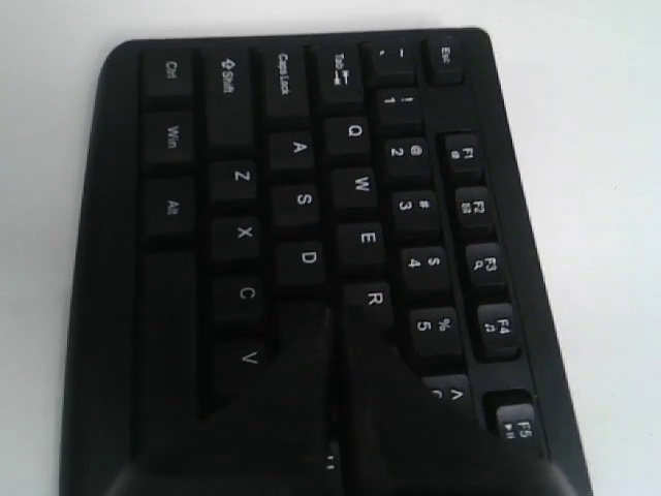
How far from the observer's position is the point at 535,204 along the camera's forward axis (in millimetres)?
192

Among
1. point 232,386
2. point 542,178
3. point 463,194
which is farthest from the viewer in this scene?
point 542,178

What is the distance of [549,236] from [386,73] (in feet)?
0.28

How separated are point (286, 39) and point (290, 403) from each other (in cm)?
14.2

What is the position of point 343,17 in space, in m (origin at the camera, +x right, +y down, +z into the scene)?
(0.005, -0.085, 0.207)

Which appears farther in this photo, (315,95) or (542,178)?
(542,178)

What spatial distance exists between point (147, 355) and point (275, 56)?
0.10 m

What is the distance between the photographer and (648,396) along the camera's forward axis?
0.17 m

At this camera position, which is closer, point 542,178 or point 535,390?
point 535,390

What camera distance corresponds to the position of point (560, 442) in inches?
5.70

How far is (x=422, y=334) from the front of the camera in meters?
0.15

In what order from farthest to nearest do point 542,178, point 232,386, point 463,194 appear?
point 542,178 → point 463,194 → point 232,386

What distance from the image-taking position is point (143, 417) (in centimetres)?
13.9

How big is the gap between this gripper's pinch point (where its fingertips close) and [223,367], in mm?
39

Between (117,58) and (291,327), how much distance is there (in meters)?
0.11

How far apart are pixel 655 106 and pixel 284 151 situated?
0.514 ft

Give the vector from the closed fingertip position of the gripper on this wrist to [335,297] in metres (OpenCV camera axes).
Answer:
(0.000, -0.013, 0.032)

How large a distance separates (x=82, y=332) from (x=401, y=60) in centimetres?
13.4

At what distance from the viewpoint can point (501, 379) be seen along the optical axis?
0.15m

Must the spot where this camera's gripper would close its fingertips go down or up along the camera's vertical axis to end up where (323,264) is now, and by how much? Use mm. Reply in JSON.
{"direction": "up", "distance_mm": 23}

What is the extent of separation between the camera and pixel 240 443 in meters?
0.06

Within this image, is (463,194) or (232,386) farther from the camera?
(463,194)

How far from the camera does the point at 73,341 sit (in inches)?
5.89

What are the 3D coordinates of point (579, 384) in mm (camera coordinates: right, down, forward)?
(84, 53, 173)

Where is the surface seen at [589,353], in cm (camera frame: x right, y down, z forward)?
(8.9, 4.4, 17.7)

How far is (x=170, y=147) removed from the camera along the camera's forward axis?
0.16 metres

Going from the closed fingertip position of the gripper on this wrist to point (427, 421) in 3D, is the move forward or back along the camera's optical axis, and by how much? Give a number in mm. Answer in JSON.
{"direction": "back", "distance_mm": 53}
